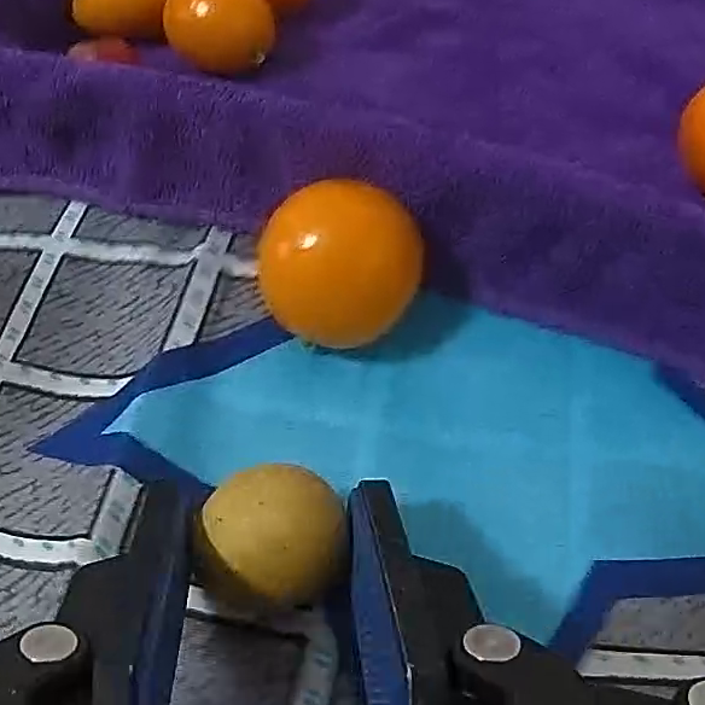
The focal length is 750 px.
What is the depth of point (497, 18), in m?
0.244
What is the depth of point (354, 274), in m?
0.138
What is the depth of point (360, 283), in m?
0.138
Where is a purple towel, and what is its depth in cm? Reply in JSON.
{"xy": [499, 56], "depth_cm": 22.7}
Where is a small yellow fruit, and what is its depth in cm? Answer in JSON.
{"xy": [271, 540], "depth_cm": 10.8}
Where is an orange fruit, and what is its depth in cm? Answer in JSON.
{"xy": [338, 257], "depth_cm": 13.8}
